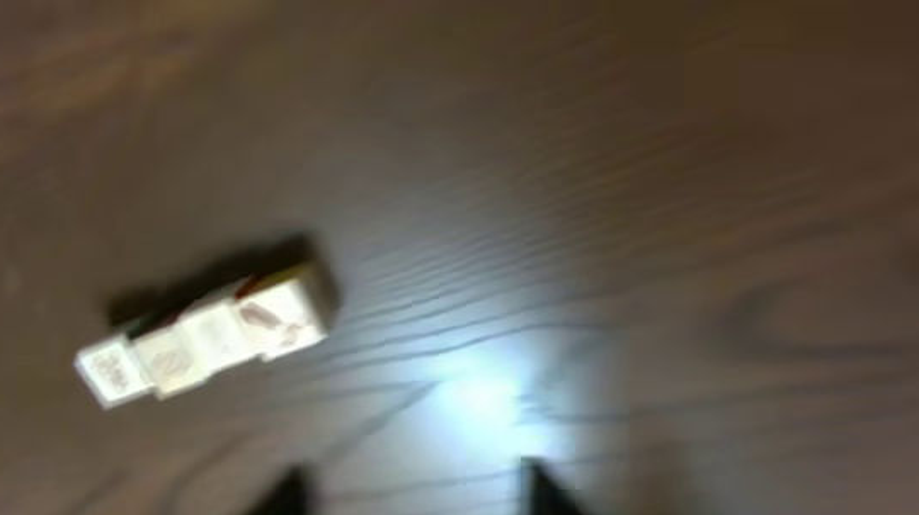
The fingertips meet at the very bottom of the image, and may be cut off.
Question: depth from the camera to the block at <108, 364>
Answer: about 0.260 m

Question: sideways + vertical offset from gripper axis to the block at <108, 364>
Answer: left: 0.142 m, then down: 0.063 m

